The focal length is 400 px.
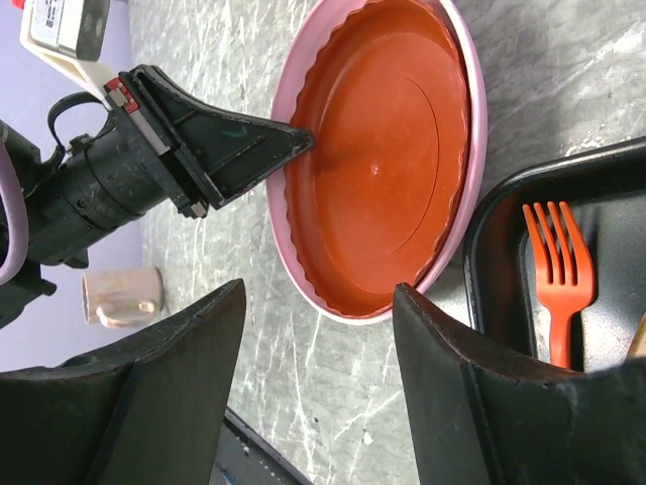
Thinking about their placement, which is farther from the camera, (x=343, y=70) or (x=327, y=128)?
(x=327, y=128)

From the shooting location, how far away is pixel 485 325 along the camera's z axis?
0.573 ft

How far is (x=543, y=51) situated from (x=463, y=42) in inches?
1.70

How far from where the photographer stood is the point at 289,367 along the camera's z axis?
1.176ft

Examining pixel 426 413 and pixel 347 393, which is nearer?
pixel 426 413

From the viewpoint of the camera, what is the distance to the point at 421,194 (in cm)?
21.5

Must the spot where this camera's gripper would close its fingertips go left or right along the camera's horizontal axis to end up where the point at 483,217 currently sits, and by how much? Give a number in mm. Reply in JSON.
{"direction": "right", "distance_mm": 71}

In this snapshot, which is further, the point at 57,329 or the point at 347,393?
the point at 57,329

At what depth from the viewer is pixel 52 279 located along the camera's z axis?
741 mm

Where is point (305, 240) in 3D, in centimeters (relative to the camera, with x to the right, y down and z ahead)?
(-1.9, 0.0, 29.4)

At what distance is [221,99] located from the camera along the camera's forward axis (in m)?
0.443

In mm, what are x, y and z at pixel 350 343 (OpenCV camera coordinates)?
(14, 74, 287)

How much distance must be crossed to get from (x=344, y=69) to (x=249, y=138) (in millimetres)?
79

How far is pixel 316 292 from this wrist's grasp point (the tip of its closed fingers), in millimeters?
117

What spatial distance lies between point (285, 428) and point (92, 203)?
0.851ft

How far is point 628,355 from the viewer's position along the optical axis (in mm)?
144

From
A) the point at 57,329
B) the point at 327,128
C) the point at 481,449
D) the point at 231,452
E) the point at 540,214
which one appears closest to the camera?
the point at 481,449

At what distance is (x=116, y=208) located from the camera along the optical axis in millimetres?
258

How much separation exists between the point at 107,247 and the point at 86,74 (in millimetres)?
658

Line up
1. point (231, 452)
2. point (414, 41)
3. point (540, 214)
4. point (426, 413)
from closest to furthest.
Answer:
1. point (426, 413)
2. point (540, 214)
3. point (414, 41)
4. point (231, 452)

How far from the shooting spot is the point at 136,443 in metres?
0.069

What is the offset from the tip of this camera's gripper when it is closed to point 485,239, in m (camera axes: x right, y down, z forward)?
(0.073, -0.019, 0.025)

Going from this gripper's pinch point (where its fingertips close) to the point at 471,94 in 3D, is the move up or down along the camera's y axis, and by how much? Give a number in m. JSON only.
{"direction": "up", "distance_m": 0.077}

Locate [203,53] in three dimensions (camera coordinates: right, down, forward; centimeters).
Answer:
(-15.5, -22.9, 48.0)

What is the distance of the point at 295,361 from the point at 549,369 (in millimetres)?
299

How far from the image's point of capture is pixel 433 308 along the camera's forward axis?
0.112 meters

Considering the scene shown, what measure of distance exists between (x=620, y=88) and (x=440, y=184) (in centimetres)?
8.1
